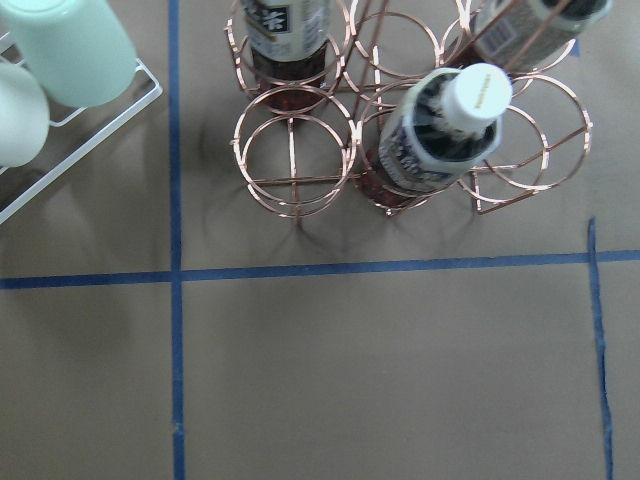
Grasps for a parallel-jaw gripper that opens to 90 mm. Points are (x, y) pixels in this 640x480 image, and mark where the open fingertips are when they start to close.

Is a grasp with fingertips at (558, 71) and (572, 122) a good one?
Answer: No

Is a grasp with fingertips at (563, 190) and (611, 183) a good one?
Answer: No

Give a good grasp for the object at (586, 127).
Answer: [[559, 132], [593, 129]]

